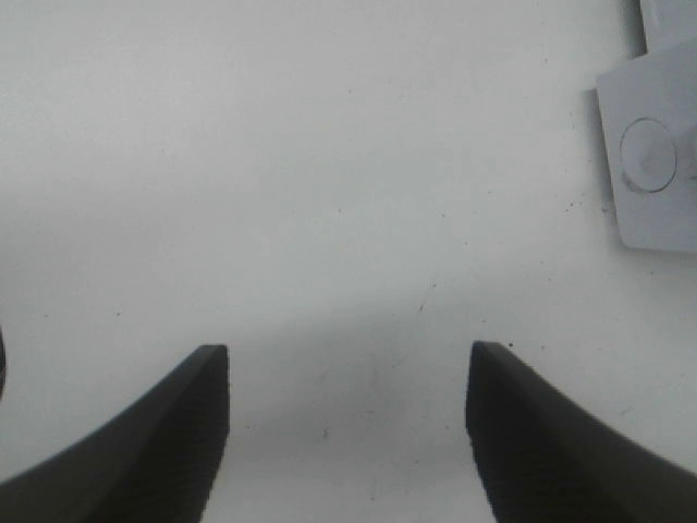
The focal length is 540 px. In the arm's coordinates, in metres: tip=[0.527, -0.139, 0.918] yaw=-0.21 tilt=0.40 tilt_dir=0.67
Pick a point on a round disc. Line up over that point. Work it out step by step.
Round disc: pixel (649, 163)
Spot straight below the gripper: (259, 287)
Error right in the picture ≈ 0.179 m
Error up in the picture ≈ 0.063 m
Picture right, in the arm's axes = (cos(yaw), sin(yaw)) = (cos(-0.21), sin(-0.21)) = (0.978, -0.208)
Picture up, in the arm's axes = (-sin(yaw), cos(yaw)) = (0.208, 0.978)
Move = error right · picture right + error up · picture up = 0.179 · (0.978, -0.208) + 0.063 · (0.208, 0.978) = (0.188, 0.024) m
Goal = tip + move = (0.527, -0.139) + (0.188, 0.024) = (0.715, -0.115) m
Length of the move = √(0.188² + 0.024²) = 0.190 m
Already lined up (within 0.02 m)? 0.190 ≥ 0.02, so no
